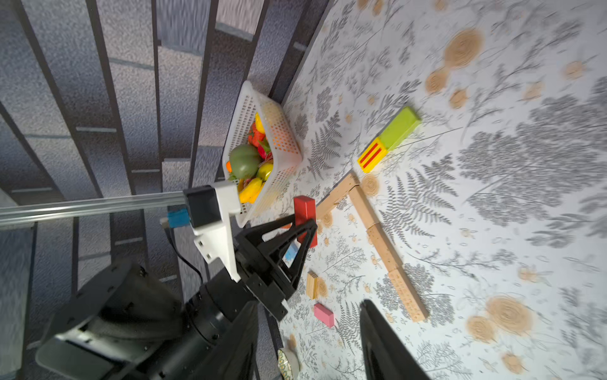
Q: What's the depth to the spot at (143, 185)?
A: It's roughly 75.3 cm from the lens.
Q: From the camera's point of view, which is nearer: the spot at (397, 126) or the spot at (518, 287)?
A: The closer one is the spot at (518, 287).
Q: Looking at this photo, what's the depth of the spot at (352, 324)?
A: Looks like 46.3 cm.
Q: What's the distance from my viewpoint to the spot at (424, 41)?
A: 29.4 cm, roughly.
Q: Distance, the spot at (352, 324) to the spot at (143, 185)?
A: Somewhere around 79.1 cm.
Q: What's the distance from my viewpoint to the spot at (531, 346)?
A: Approximately 23.6 cm.
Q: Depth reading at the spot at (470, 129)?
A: I'd say 26.1 cm.
